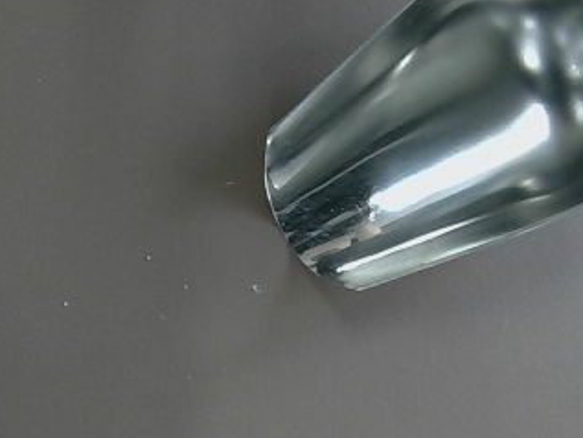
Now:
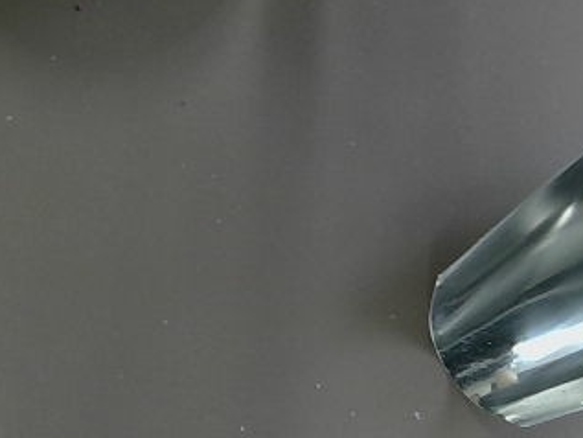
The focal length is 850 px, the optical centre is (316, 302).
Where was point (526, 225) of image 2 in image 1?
[364, 72]
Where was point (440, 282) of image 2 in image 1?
[272, 138]
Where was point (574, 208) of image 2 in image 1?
[415, 54]
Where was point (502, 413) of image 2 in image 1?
[342, 278]
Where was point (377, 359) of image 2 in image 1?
[213, 227]
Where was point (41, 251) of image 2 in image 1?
out of view
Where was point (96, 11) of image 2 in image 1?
out of view
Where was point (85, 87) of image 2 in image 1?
out of view
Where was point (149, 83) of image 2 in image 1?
out of view
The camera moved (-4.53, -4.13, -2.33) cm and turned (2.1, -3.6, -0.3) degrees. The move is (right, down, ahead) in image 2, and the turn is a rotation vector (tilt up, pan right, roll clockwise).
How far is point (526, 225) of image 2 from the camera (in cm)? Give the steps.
In image 1: (364, 72)
Lens distortion: small
Corrected for the turn = (364, 72) rotated by (-2.1, 3.6, 0.3) degrees = (418, 104)
Parallax in y = 104 - 225 = -121 px
Pixels from centre = 104 - 302 = -198 px
Depth = (focal length * move down - pixels from centre * move ahead) / parallax = (850 * (-4.13) - (-198) * (-2.33)) / (-121) = (-3510.5 - 461.34) / (-121) = -3971.84 / (-121) = 32.8 cm
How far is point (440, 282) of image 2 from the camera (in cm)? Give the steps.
In image 1: (272, 138)
Lens distortion: small
Corrected for the turn = (272, 138) rotated by (-2.1, 3.6, 0.3) degrees = (326, 170)
Parallax in x = 326 - 440 = -114 px
Pixels from centre = 326 - 316 = 10 px
Depth = (focal length * move right - pixels from centre * move ahead) / parallax = (850 * (-4.53) - 10 * (-2.33)) / (-114) = (-3850.5 - (-23.3)) / (-114) = -3827.2 / (-114) = 33.6 cm
